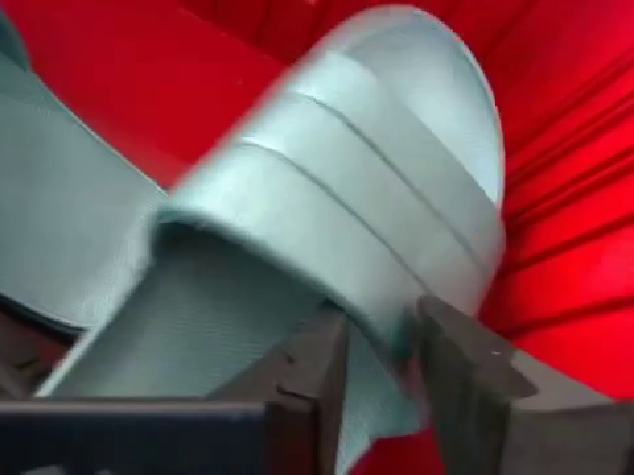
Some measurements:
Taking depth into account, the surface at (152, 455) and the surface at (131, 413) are 0.4 centimeters apart.
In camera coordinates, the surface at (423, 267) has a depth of 11.5 centimeters.
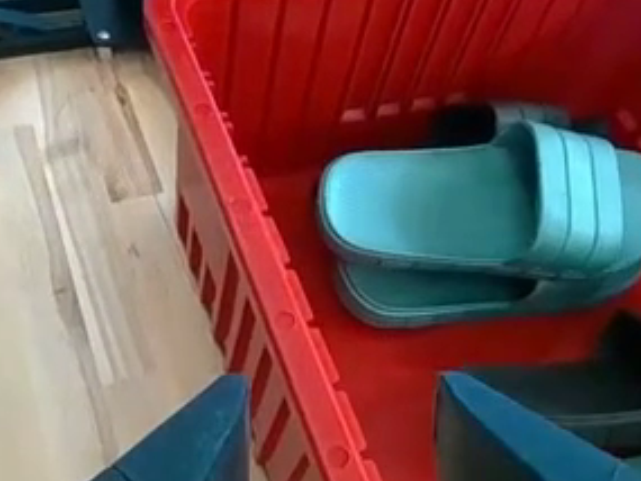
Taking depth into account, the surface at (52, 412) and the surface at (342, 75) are 32.6 centimeters apart.
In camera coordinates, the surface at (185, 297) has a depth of 56.5 centimeters.
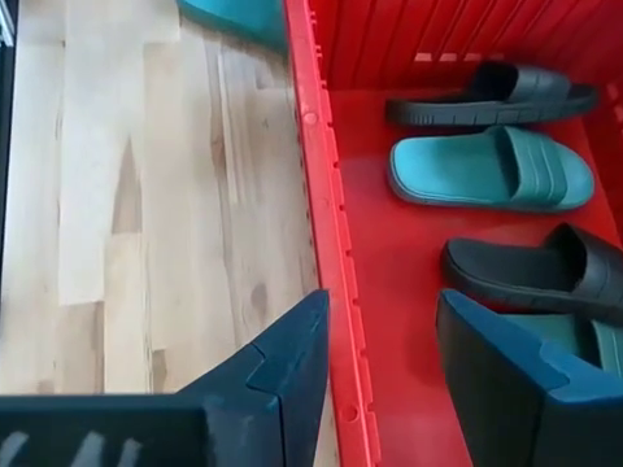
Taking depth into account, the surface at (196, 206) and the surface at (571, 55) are 50.2 centimeters apart.
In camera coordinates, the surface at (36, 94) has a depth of 53.3 centimeters.
